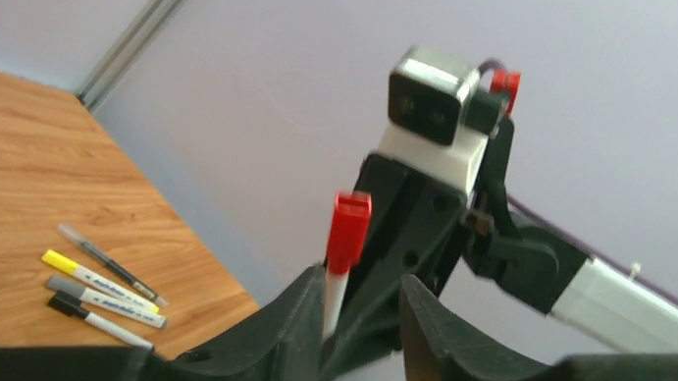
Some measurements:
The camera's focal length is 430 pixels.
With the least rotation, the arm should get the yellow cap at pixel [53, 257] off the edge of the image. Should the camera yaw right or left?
Right.

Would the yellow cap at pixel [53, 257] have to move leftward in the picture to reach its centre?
No.

